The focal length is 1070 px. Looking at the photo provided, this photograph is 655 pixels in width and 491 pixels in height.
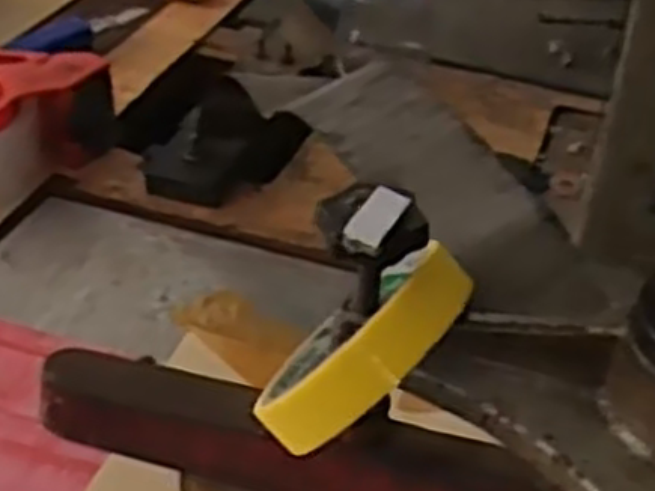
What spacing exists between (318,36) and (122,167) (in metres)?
0.187

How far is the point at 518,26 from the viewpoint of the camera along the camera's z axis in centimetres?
90.5

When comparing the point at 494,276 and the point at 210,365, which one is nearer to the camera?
the point at 494,276

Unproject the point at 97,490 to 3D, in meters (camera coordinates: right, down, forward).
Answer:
(-0.103, 0.109, 0.500)

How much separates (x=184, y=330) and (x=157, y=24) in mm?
380

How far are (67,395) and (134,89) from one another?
0.401 m

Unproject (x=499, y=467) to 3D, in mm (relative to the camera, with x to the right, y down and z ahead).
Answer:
(65, 84, 409)

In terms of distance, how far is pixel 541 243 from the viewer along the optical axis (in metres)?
0.440

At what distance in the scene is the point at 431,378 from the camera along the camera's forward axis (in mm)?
371

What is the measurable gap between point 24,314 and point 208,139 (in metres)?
0.169

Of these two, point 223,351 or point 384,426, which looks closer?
point 384,426

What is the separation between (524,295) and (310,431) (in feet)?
0.365

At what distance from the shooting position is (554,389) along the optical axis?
369 mm

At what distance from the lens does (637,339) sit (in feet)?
1.128

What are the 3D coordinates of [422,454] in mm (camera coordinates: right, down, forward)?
(36, 79, 412)

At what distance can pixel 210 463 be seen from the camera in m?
0.432

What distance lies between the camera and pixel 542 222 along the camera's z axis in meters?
0.446

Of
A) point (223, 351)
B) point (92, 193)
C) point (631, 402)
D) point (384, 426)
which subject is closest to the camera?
point (631, 402)

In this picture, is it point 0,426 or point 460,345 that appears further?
point 0,426

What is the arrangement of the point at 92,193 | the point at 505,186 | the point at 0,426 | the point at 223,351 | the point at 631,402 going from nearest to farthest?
the point at 631,402 → the point at 505,186 → the point at 0,426 → the point at 223,351 → the point at 92,193

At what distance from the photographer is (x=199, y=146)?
2.289 feet

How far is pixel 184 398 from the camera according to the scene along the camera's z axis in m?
0.434

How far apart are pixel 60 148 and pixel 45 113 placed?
0.025m
